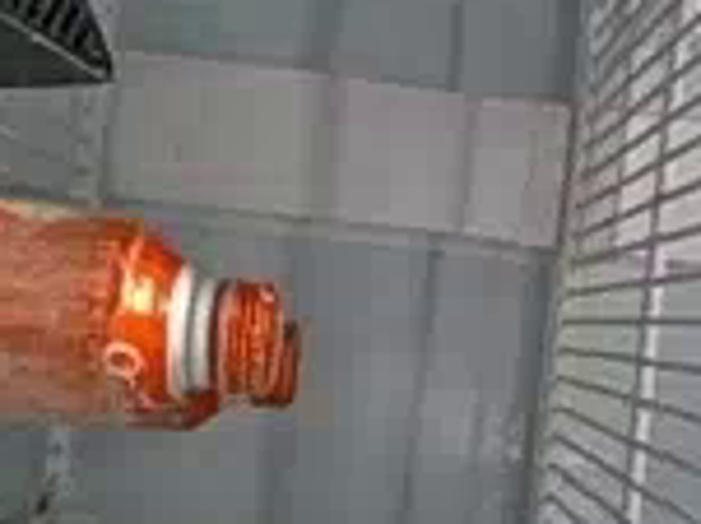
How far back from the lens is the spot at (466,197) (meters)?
0.593 m.

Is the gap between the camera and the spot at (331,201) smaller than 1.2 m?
Yes.

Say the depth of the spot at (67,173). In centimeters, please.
58.0 cm.

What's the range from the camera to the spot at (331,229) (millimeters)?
602 mm.

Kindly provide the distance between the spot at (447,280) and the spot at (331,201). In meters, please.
0.082 m.

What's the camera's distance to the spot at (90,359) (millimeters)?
310 mm.

